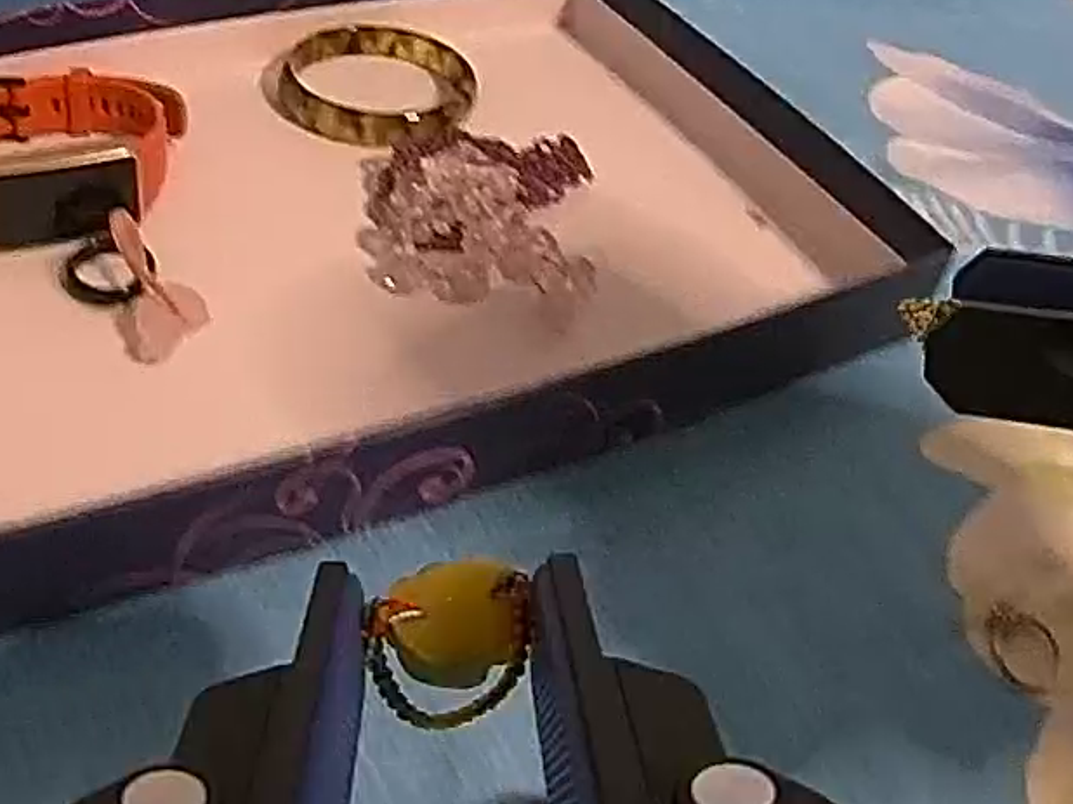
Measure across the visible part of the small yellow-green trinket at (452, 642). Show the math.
Actual size ≈ 1.5 cm
Edges: (452, 561), (452, 688)
Size in the image = 688 − 561 = 127 px
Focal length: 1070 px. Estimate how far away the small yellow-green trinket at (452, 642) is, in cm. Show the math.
Depth = focal length × actual size / size in the image = 1070 × 1.5 / 127 = 12.6 cm
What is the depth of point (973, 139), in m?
0.370
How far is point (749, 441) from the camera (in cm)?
24.0
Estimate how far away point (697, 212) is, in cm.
30.5
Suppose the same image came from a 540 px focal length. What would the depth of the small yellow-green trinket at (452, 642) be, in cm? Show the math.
Depth = focal length × actual size / size in the image = 540 × 1.5 / 127 = 6.4 cm
